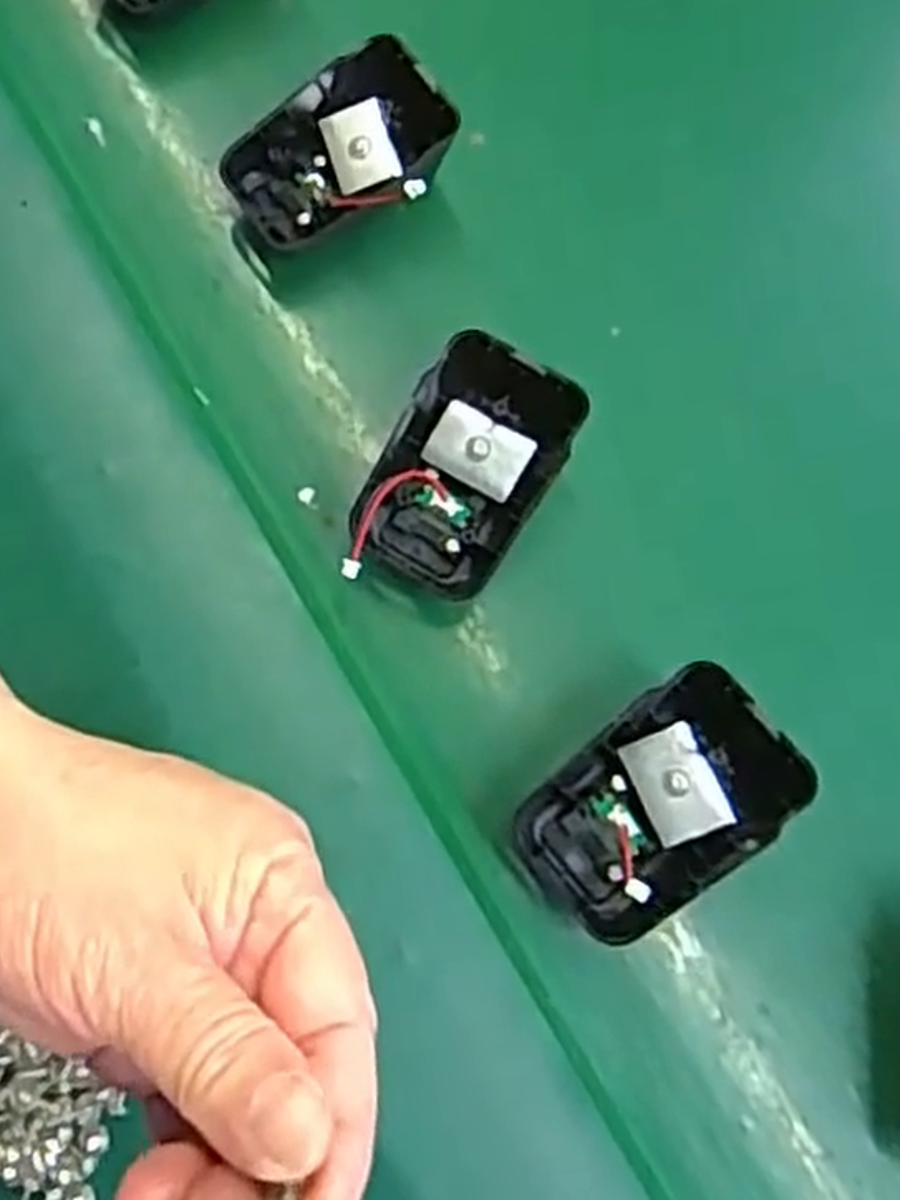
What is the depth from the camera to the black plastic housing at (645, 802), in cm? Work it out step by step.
Edge pixels: (552, 905), (763, 715)
True size parallel to the image plane ≈ 7.4 cm
Size in the image = √((763 − 552)² + (905 − 715)²) = 284 px
Focal length ≈ 1190 px
Distance = focal length × true size ÷ size in the image = 1190 × 7.4 ÷ 284 = 31.0 cm
